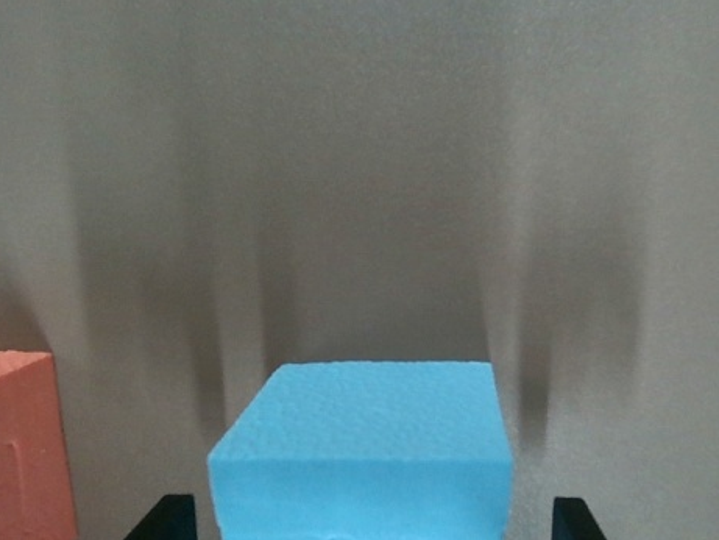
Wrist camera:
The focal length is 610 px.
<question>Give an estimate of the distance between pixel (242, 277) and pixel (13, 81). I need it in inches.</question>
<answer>roughly 3.2 in</answer>
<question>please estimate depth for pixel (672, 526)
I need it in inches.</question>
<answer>Maybe 6.6 in.</answer>
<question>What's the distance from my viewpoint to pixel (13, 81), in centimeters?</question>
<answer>Somewhere near 17.5 cm.</answer>
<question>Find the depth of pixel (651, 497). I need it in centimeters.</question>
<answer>It's 16.7 cm away.</answer>
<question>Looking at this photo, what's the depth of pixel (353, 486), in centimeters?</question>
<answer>11.4 cm or so.</answer>
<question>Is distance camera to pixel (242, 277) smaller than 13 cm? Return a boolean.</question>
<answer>false</answer>
